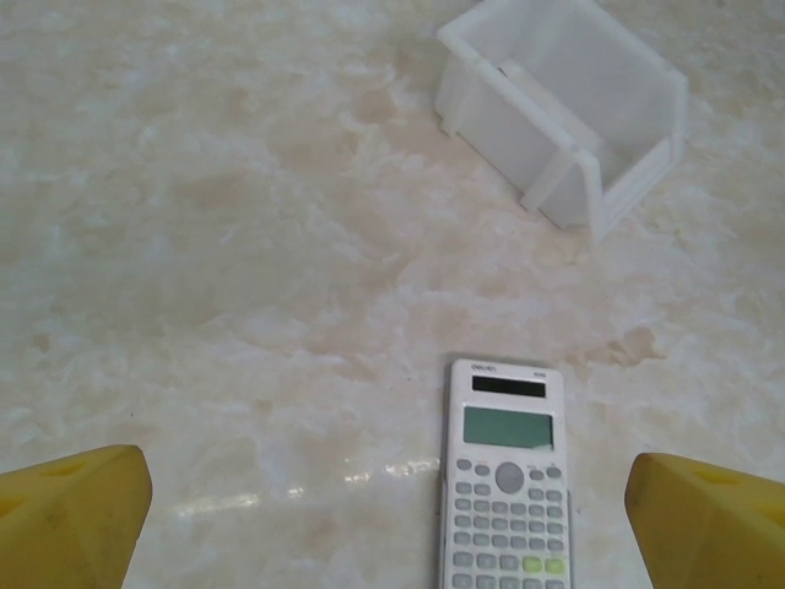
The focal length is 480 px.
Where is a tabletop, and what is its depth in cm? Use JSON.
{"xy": [221, 246], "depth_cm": 34.3}
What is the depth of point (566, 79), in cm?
40.2
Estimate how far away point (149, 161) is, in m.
0.36
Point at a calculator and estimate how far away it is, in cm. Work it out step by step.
Position in the image: (505, 473)
Edge pixels: (443, 474), (566, 474)
Span in pixels = 566 - 443 = 123 px
Physical span ~ 7.9 cm
Distance = focal length * physical span / span in pixels = 480 * 7.9 / 123 = 30.8 cm
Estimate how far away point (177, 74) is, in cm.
38.6
